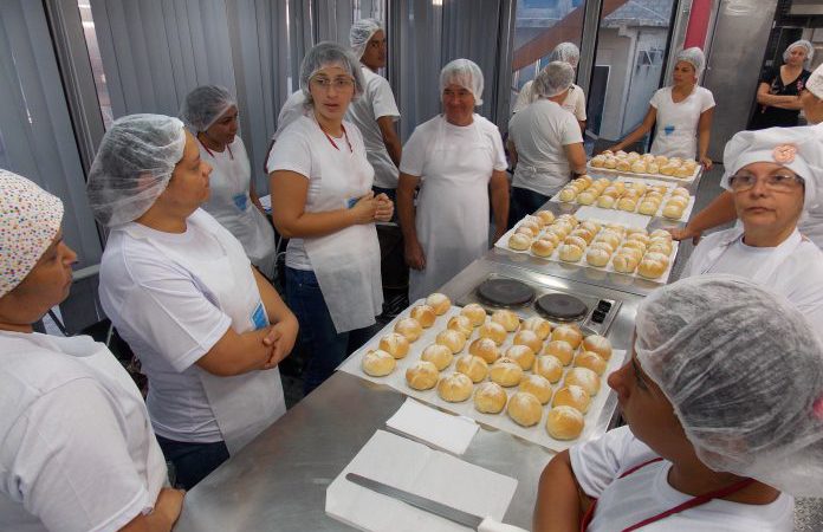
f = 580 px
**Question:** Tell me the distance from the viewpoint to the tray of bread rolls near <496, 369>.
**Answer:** Around 1.24 meters.

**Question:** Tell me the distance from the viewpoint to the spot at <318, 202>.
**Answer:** Around 1.66 meters.

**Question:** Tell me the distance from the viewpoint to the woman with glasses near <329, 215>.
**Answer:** Around 1.64 meters.

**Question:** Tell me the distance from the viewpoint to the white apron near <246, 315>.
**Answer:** Around 1.24 meters.

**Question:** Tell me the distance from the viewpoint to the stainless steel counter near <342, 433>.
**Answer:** Around 1.11 meters.

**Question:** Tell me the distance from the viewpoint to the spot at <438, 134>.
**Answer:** Around 2.14 meters.

